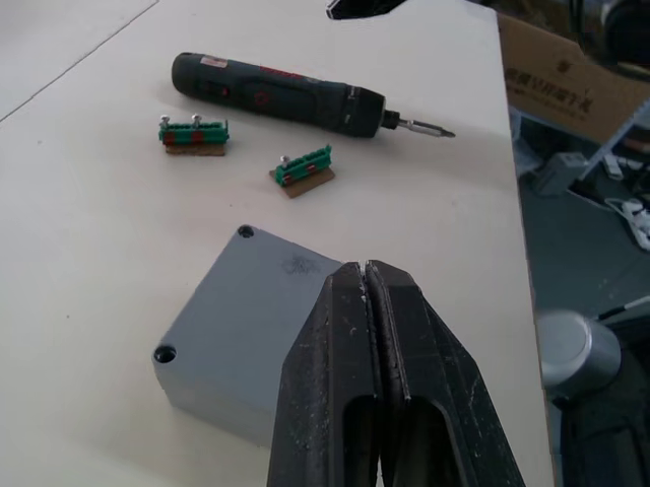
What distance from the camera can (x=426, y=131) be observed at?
34.5 cm

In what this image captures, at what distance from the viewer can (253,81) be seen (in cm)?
30.7

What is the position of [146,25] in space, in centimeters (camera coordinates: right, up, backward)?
(-17.4, 21.0, -38.3)

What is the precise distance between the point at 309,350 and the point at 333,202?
0.23 metres

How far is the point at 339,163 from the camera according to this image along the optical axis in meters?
0.32

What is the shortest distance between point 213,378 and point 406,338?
4.07 inches

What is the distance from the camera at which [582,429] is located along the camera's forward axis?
352mm

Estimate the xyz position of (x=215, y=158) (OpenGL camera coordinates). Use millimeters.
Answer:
(-81, 61, -293)

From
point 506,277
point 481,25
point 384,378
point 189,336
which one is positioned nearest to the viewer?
point 384,378

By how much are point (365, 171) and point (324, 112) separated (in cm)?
5.7

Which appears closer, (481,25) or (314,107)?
(314,107)

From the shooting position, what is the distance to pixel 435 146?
0.36 metres

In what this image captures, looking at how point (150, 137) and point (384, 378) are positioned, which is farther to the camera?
point (150, 137)

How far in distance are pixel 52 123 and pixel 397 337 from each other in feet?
1.03

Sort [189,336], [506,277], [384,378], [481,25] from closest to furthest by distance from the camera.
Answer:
[384,378] < [189,336] < [506,277] < [481,25]

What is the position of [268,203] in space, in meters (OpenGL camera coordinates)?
(-0.040, 0.027, -0.277)

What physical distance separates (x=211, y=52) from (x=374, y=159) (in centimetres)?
19.2

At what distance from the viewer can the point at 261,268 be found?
17.9 centimetres

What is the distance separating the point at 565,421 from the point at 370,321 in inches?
15.92

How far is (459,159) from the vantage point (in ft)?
1.16

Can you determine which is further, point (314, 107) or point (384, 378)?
point (314, 107)

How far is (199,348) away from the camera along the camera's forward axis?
152mm

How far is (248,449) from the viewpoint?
18.1 cm
